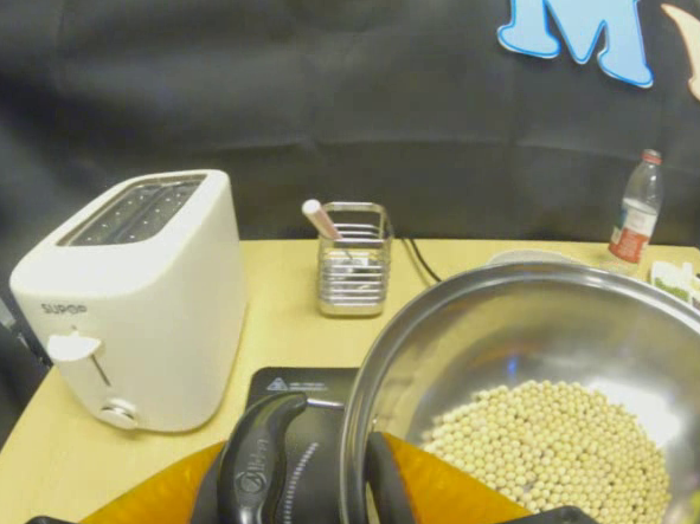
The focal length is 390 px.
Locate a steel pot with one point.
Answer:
(545,331)

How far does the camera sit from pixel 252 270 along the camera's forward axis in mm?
502

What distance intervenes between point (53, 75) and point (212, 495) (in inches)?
23.63

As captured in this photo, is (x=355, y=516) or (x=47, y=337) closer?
(x=355, y=516)

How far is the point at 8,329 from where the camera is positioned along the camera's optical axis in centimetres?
49.3

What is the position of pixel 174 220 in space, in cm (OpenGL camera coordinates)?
(-13.0, 3.7, -26.0)

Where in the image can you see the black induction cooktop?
(296,386)

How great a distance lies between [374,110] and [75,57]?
0.440 meters

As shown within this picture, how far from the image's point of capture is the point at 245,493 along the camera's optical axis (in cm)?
9.2

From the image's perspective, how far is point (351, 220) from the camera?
1.487 ft

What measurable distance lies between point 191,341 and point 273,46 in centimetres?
42.5

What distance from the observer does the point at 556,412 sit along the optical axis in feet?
0.703

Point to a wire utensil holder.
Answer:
(353,260)

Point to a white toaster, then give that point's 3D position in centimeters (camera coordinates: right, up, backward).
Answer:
(136, 302), at (-12.5, -2.7, -19.7)

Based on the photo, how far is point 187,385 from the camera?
0.821ft

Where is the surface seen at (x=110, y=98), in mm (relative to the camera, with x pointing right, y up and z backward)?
(-320, 267, -402)

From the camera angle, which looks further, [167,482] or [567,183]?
[567,183]

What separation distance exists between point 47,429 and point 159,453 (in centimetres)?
12.9

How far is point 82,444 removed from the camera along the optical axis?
23.8cm

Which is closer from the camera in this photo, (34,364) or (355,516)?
(355,516)

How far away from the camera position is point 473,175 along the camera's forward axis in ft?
1.830
